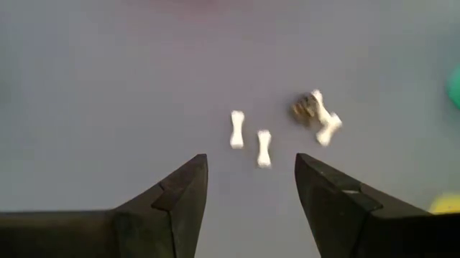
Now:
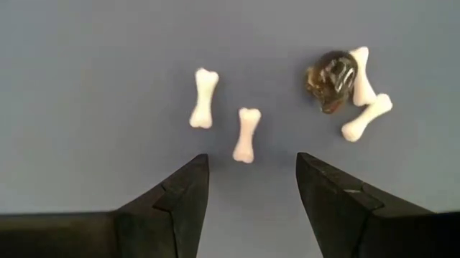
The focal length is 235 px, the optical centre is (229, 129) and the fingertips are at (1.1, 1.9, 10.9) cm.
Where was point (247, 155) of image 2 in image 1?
[266, 161]
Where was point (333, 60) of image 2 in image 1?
[305, 98]
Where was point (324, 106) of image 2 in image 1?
[305, 124]
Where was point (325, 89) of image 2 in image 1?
[304, 114]
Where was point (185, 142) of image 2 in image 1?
[228, 160]
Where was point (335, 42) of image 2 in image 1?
[303, 89]
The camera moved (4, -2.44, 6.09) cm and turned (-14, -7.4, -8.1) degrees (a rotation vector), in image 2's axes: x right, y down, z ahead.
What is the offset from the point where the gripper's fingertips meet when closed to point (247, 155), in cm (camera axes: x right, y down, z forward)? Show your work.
In image 1: (266, 161)
Lens distortion: small
Corrected for the turn = (266, 161) rotated by (14, 7.4, 8.1) degrees = (297, 111)
Disparity in x = 297 - 247 = 50 px
Pixels from centre = 297 - 229 = 68 px
Depth = (focal length * move right - pixels from centre * move ahead) / disparity = (235 * 4 - 68 * 6.09) / 50 = (940 - 414.12) / 50 = 525.88 / 50 = 10.5 cm
Right of the camera = (x - centre x) * depth / focal length = (247 - 229) * 10.5 / 235 = 0.8 cm
Down from the camera = (y - centre y) * depth / focal length = (155 - 129) * 10.5 / 235 = 1.2 cm
Offset = (right, down, depth) - fingertips = (0.8, 1.2, 10.5) - (1.1, 1.9, 10.9) = (-0.3, -0.7, -0.4) cm
Between the fingers? yes
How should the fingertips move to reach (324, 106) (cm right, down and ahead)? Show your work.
In image 1: (305, 124)
Lens distortion: small
Corrected for the turn = (305, 124) rotated by (14, 7.4, 8.1) degrees = (347, 78)
Disparity in y = 78 - 106 = -28 px
Pixels from centre = 78 - 129 = -51 px
Depth = (focal length * move down - pixels from centre * move ahead) / disparity = (235 * (-2.44) - (-51) * 6.09) / (-28) = (-573.4 - (-310.59)) / (-28) = -262.81 / (-28) = 9.4 cm
Right of the camera = (x - centre x) * depth / focal length = (324 - 229) * 9.4 / 235 = 3.8 cm
Down from the camera = (y - centre y) * depth / focal length = (106 - 129) * 9.4 / 235 = -0.9 cm
Offset = (right, down, depth) - fingertips = (3.8, -0.9, 9.4) - (1.1, 1.9, 10.9) = (2.7, -2.8, -1.5) cm
Between the fingers? no
